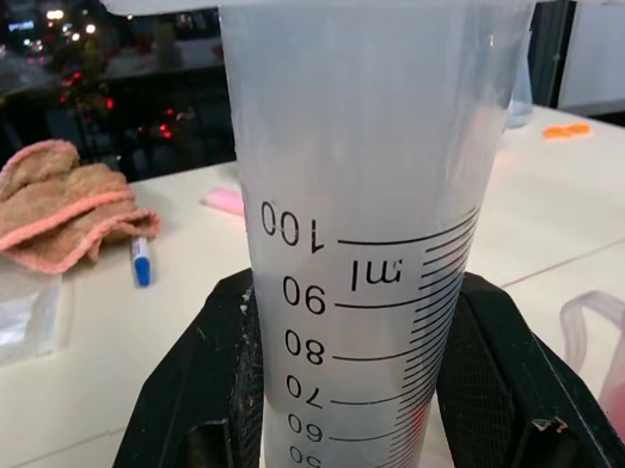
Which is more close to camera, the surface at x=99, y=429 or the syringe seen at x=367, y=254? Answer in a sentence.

For the surface at x=99, y=429 versus the syringe seen at x=367, y=254, closer to the camera is the syringe seen at x=367, y=254.

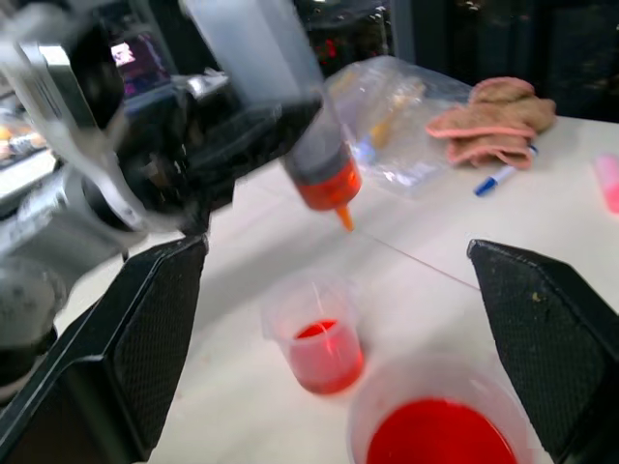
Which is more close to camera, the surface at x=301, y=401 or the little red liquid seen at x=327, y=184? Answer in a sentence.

For the surface at x=301, y=401 versus the little red liquid seen at x=327, y=184, closer to the camera is the little red liquid seen at x=327, y=184.

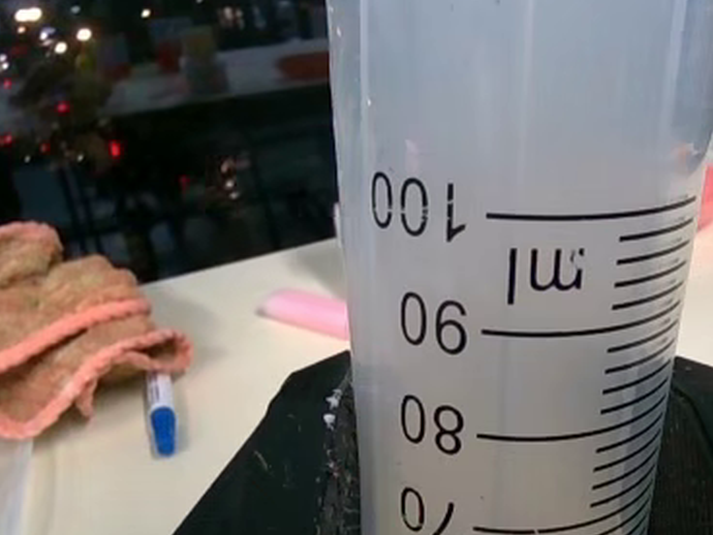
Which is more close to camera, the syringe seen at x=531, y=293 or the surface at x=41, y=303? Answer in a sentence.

For the syringe seen at x=531, y=293 versus the surface at x=41, y=303, closer to the camera is the syringe seen at x=531, y=293.

